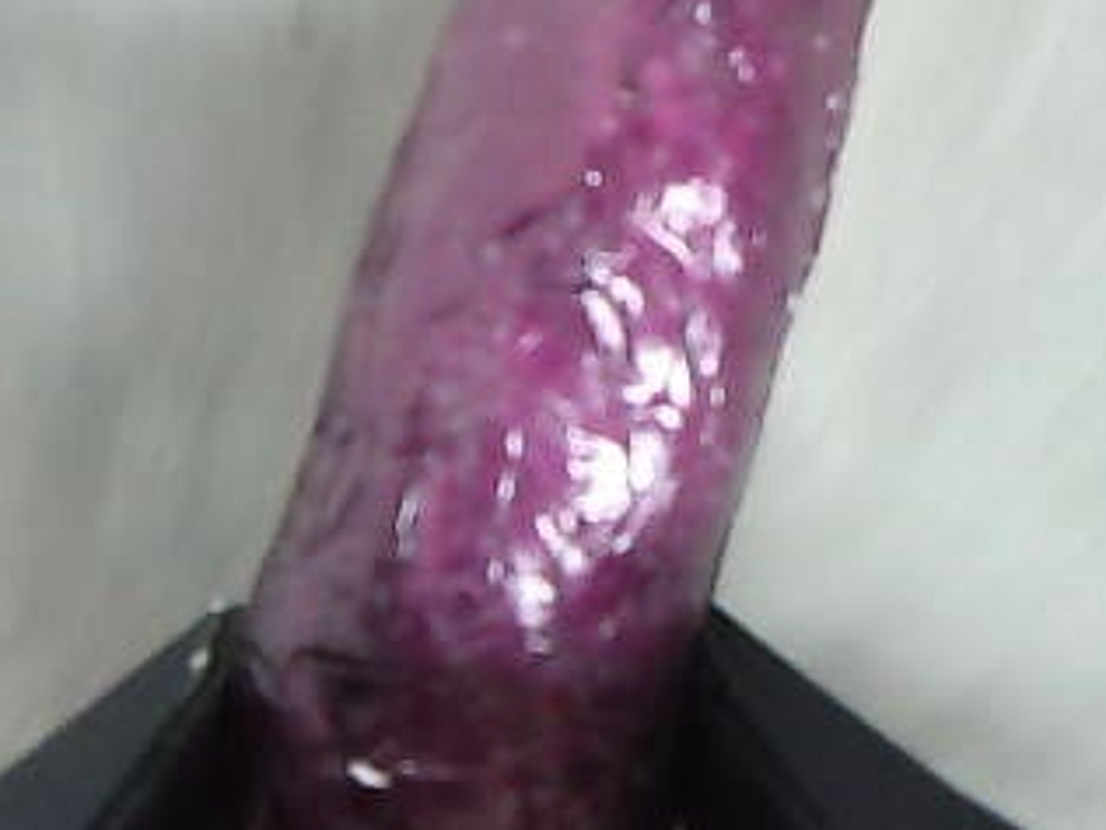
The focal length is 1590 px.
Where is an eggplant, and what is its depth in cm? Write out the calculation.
Location: (589, 404)
Opposite edges: (353, 281), (770, 373)
Size in pixels = sqrt((770 - 353)**2 + (373 - 281)**2) = 427 px
True size ~ 2.9 cm
Distance from the camera = focal length * true size / size in pixels = 1590 * 2.9 / 427 = 10.8 cm
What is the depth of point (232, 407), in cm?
19.3
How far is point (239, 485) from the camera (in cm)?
19.2
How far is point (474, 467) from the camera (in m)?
0.098
